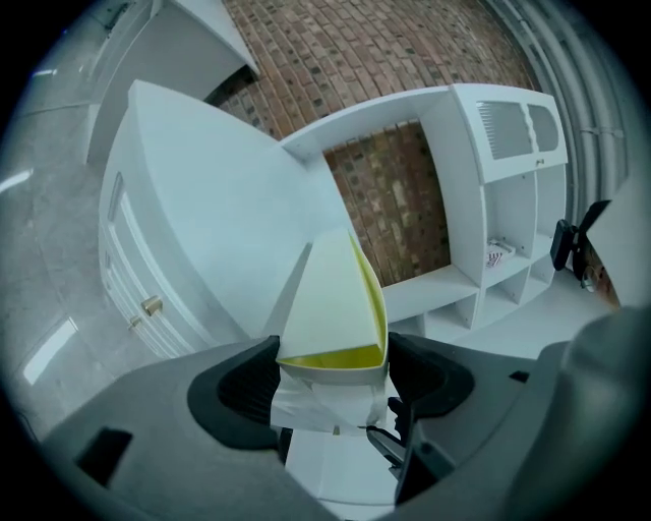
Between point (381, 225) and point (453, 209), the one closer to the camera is point (453, 209).
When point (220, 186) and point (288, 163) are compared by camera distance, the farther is point (288, 163).
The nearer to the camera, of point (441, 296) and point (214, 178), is point (214, 178).
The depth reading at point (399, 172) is 23 inches.
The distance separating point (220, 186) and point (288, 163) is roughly 11 inches.
